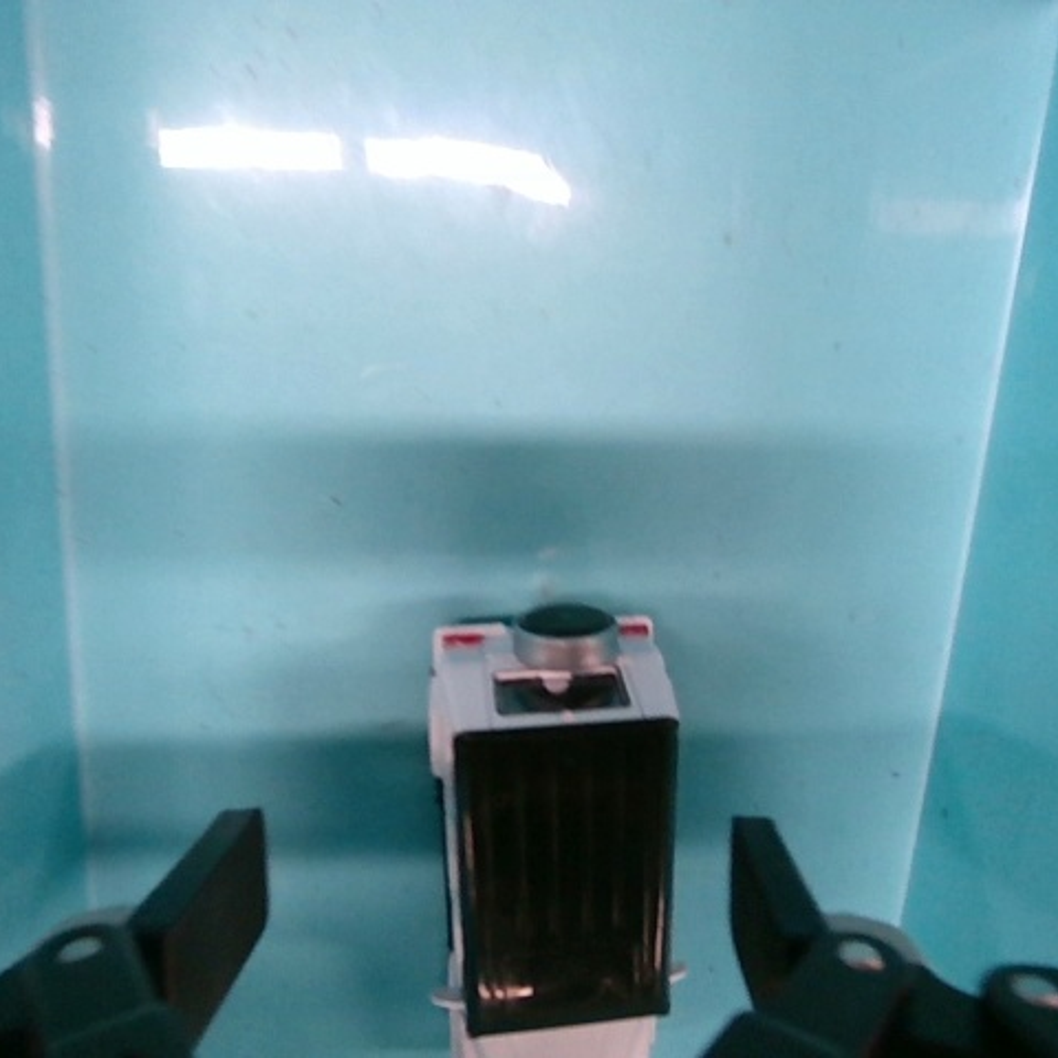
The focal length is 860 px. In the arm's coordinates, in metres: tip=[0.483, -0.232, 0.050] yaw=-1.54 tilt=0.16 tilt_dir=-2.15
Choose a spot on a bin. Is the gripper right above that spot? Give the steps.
Bin: at (294, 336)
Spot straight below the gripper: (504, 841)
Error right in the picture ≈ -0.040 m
Error up in the picture ≈ 0.096 m
Picture right, in the arm's axes = (cos(yaw), sin(yaw)) = (cos(-1.54), sin(-1.54)) = (0.031, -1.000)
Picture up, in the arm's axes = (-sin(yaw), cos(yaw)) = (1.000, 0.031)
Move = error right · picture right + error up · picture up = -0.040 · (0.031, -1.000) + 0.096 · (1.000, 0.031) = (0.095, 0.043) m
Target = tip + move = (0.483, -0.232) + (0.095, 0.043) = (0.578, -0.189) m
Distance to move = √(0.095² + 0.043²) = 0.104 m
Lined up (within 0.02 m)? 0.104 ≥ 0.02, so no
